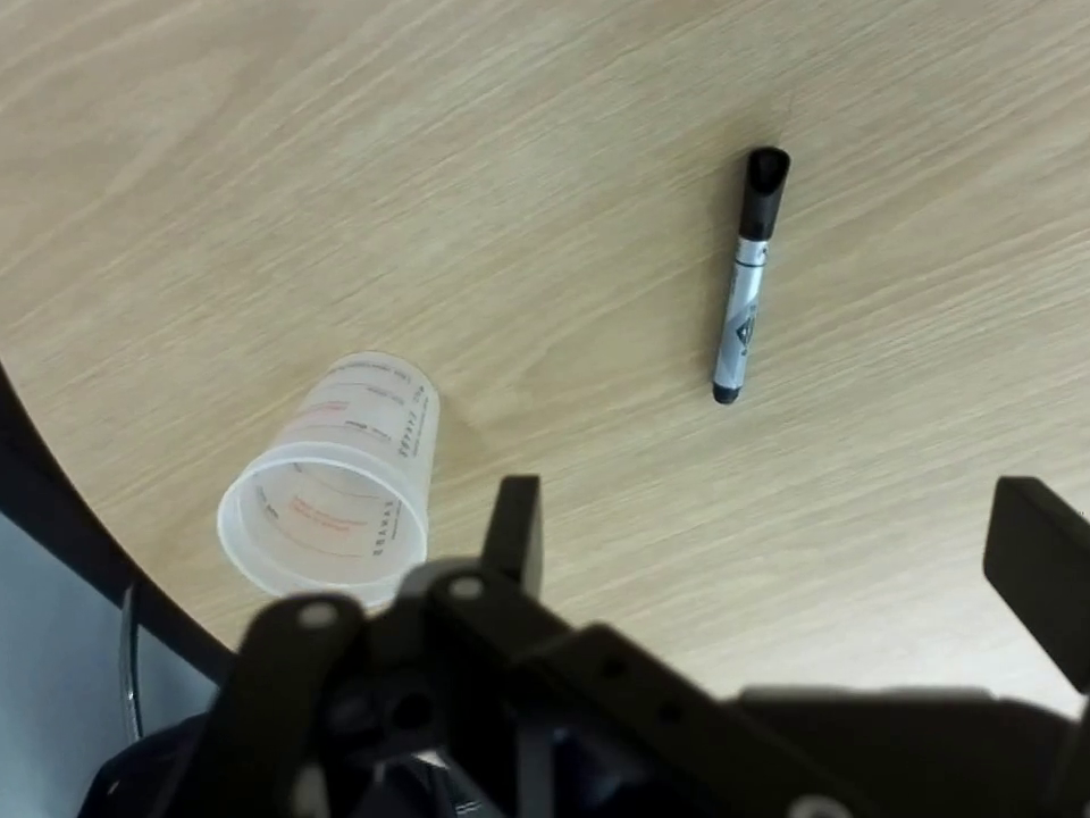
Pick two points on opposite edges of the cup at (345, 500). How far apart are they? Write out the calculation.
Physical size: about 12.8 cm
Edges: (269, 592), (436, 391)
Size in pixels = sqrt((436 - 269)^2 + (592 - 391)^2) = 261 px
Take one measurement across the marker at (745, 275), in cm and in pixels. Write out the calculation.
Physical size: about 13.1 cm
Edges: (720, 402), (771, 147)
Size in pixels = sqrt((771 - 720)^2 + (402 - 147)^2) = 260 px
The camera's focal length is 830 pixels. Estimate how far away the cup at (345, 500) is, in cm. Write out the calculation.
Depth = focal length * physical size / size in pixels = 830 * 12.8 / 261 = 40.7 cm
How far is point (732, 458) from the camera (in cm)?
48.9
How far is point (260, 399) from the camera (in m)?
0.460
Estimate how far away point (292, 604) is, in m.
0.107
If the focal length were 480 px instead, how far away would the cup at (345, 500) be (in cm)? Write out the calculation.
Depth = focal length * physical size / size in pixels = 480 * 12.8 / 261 = 23.5 cm
